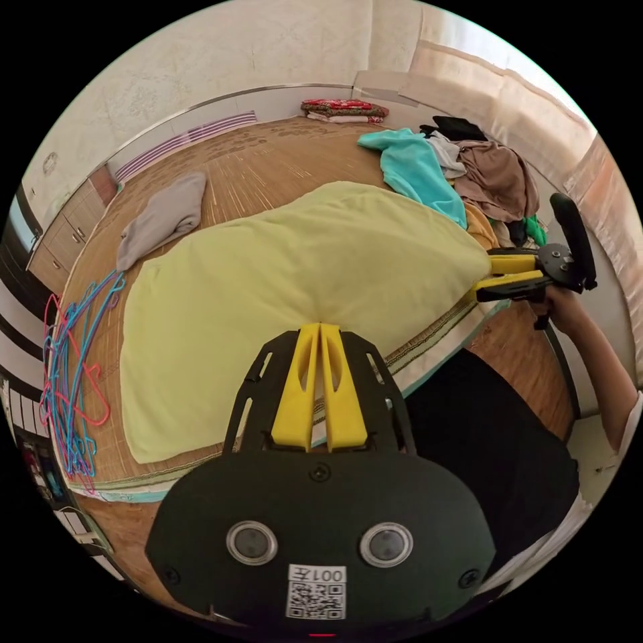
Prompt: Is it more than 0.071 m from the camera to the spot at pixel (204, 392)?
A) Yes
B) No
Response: A

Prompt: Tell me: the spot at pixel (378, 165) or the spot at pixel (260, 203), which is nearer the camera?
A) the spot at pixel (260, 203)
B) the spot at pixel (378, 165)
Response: A

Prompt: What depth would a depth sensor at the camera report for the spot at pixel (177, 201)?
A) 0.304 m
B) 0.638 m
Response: A

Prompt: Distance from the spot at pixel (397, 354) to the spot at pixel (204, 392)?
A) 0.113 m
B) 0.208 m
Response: B

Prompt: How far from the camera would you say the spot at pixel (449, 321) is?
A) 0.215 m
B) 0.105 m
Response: A

